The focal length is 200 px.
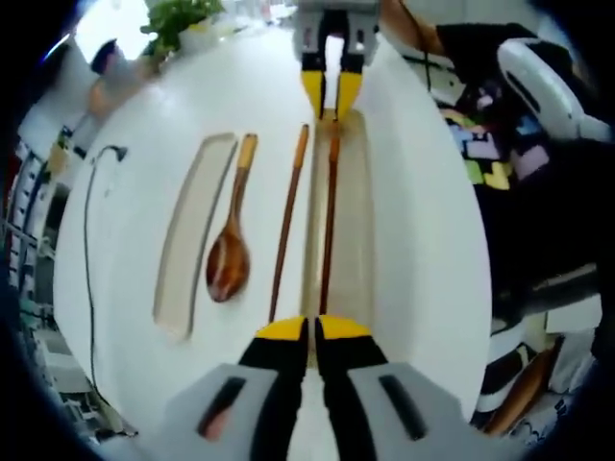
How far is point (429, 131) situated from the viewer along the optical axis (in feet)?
0.65

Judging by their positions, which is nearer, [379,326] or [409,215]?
[379,326]

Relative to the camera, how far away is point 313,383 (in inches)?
4.92

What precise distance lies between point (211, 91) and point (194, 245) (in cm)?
30.4

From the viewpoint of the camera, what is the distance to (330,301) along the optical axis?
0.487ft

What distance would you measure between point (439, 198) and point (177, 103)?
49.4cm

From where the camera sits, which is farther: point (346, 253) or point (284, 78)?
point (284, 78)

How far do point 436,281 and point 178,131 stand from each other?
40.3 cm

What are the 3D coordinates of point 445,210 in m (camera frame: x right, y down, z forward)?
(0.128, -0.016, 0.162)

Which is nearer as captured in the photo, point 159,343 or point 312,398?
point 312,398

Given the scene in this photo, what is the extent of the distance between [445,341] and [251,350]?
0.16 metres

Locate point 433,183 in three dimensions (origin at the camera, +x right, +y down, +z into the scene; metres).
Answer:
(0.122, -0.044, 0.173)

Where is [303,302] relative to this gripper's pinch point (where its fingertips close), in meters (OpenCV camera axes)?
(-0.005, 0.008, 0.026)

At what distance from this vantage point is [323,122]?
0.21 meters

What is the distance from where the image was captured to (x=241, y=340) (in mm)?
144

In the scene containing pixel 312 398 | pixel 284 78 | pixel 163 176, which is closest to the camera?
pixel 312 398

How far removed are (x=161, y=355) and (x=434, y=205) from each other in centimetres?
32.6

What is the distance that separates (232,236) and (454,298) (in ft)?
0.67

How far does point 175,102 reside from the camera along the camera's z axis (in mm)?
300

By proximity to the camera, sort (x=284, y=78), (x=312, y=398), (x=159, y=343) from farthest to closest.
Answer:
1. (x=284, y=78)
2. (x=159, y=343)
3. (x=312, y=398)

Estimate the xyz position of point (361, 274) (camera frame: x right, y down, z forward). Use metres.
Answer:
(0.039, 0.037, 0.153)

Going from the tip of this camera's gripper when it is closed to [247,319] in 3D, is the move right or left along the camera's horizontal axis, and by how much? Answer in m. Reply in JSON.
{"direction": "left", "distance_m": 0.052}

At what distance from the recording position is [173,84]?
360 mm

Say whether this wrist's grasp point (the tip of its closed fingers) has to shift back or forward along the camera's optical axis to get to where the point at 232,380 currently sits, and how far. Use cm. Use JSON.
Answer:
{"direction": "back", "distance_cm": 7.7}

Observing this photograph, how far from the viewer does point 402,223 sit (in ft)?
0.54

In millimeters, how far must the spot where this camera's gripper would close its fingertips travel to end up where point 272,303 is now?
43

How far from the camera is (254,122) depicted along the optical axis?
0.744 ft
